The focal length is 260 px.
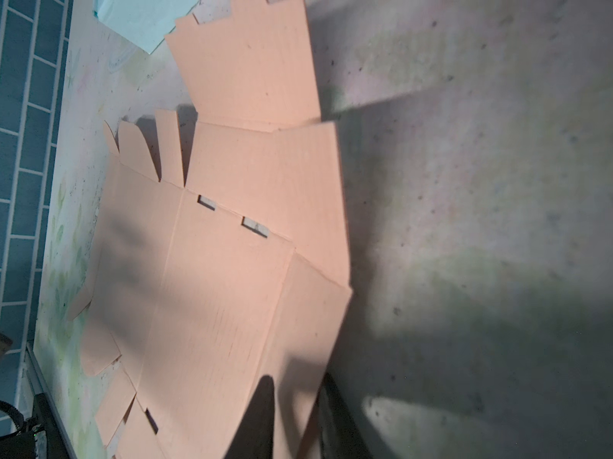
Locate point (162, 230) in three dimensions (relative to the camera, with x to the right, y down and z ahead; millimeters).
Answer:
(-104, 1, 181)

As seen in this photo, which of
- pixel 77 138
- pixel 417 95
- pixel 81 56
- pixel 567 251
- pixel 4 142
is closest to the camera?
pixel 567 251

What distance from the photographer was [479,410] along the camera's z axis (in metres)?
0.070

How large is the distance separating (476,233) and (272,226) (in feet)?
0.245

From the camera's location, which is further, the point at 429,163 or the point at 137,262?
the point at 137,262

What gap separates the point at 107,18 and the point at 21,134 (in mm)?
510

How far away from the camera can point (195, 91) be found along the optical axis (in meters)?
0.144

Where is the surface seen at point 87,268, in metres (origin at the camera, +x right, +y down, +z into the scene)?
(-0.263, 0.044, 0.295)

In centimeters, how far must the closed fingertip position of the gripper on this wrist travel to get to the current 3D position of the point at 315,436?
1.9

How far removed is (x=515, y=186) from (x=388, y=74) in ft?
0.177

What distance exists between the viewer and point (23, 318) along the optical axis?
496 mm

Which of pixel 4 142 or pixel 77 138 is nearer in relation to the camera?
pixel 77 138

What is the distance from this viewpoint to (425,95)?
88mm

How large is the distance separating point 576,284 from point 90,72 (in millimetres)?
534

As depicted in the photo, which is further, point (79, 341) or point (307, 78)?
point (79, 341)

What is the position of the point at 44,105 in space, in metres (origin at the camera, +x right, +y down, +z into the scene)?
(-0.553, -0.245, 0.527)

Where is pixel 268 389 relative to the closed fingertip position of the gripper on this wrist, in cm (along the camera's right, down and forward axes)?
(-0.6, -0.5, -0.9)

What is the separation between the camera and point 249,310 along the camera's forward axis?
11.9 cm

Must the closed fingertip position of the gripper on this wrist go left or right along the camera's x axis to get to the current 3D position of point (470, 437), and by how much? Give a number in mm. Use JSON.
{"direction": "right", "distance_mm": 50}

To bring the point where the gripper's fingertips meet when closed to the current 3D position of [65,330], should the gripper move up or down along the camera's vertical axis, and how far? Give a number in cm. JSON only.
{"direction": "down", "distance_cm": 7.5}

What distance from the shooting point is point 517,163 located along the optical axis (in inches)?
2.85

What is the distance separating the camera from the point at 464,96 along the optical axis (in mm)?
82

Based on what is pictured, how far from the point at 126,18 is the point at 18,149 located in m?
0.523

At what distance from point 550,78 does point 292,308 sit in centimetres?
9.9

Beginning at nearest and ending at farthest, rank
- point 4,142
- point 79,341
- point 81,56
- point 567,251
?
1. point 567,251
2. point 79,341
3. point 81,56
4. point 4,142

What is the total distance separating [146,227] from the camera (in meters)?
0.197

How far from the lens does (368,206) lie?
95 mm
